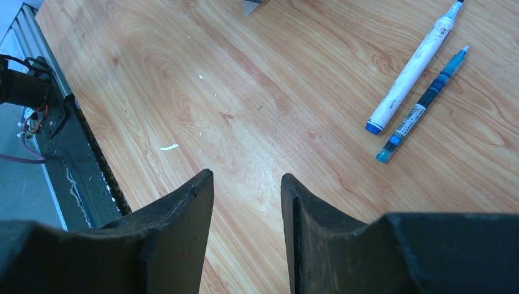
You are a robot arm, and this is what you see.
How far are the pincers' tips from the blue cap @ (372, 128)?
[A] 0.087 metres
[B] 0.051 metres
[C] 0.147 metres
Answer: C
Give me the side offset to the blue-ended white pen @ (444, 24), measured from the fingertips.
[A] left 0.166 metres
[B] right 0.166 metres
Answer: B
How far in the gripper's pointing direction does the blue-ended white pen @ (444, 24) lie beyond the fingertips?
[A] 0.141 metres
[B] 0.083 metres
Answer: A
